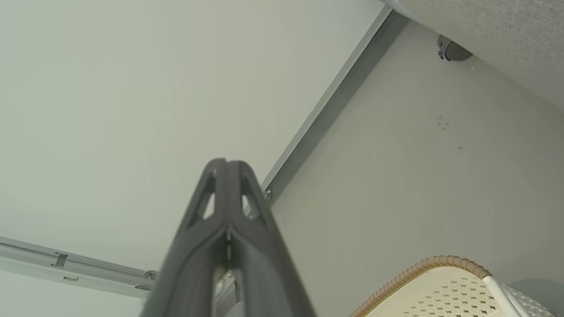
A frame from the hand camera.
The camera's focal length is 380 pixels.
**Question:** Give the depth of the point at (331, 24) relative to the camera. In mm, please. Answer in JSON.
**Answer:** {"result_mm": 779}

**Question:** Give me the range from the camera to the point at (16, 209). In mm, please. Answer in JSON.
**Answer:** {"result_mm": 861}

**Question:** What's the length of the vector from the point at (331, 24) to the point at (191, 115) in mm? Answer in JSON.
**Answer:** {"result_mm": 352}

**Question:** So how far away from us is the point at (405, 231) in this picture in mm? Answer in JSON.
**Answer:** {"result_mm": 675}

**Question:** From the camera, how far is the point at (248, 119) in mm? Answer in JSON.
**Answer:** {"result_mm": 863}

